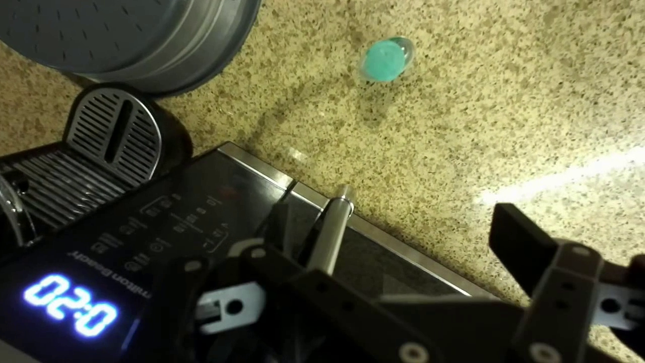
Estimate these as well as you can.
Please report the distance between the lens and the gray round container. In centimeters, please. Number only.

28.5

